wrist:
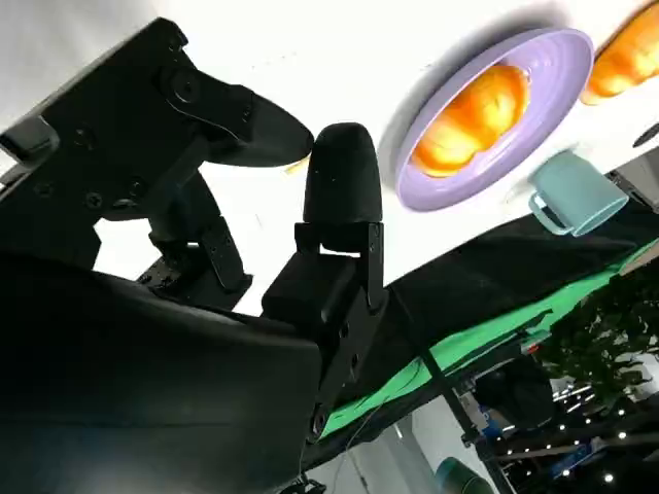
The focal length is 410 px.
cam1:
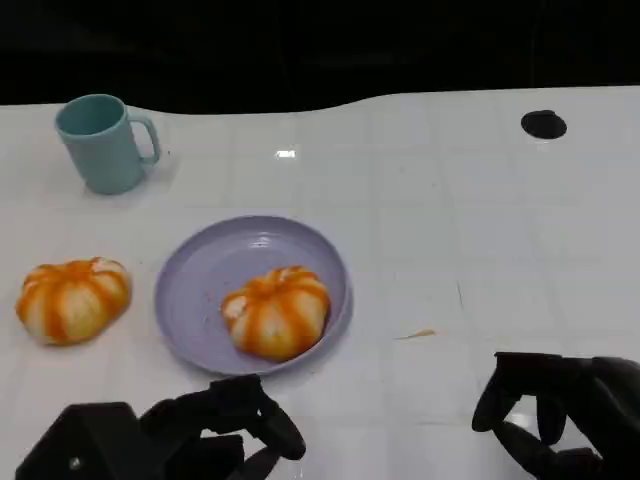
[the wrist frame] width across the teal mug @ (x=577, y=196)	4.6 inches
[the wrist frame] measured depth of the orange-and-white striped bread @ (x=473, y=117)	11.9 inches
